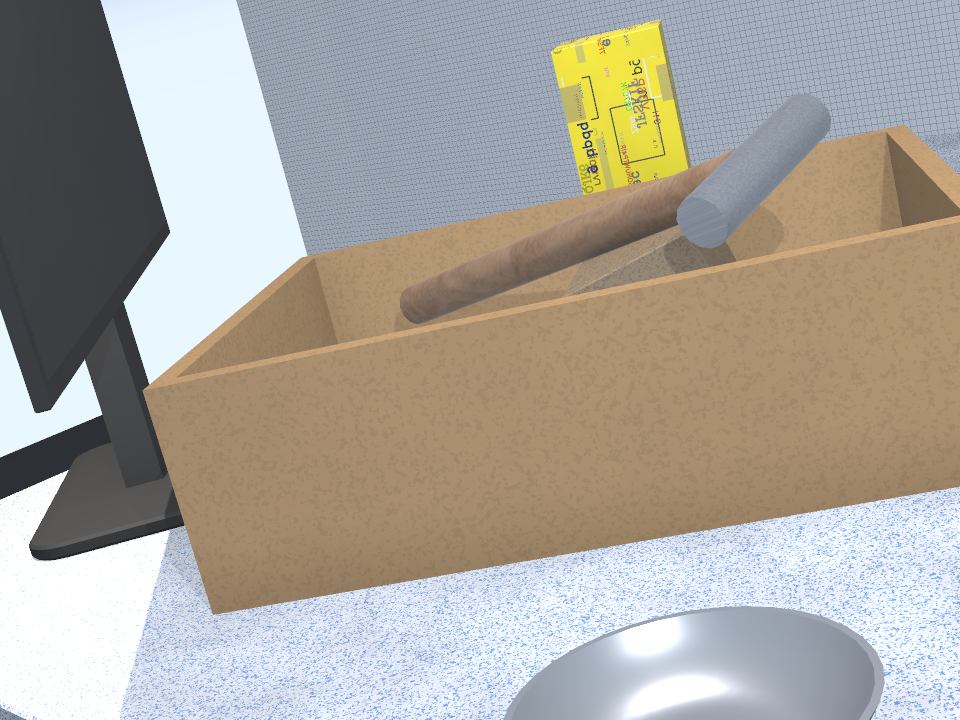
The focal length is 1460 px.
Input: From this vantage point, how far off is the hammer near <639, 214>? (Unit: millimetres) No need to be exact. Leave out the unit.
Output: 756
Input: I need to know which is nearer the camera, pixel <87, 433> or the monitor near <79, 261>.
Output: monitor near <79, 261>
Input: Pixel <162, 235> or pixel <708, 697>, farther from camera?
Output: pixel <162, 235>
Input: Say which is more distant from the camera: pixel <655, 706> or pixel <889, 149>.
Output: pixel <889, 149>
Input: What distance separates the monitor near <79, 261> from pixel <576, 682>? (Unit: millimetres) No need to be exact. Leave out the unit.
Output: 426
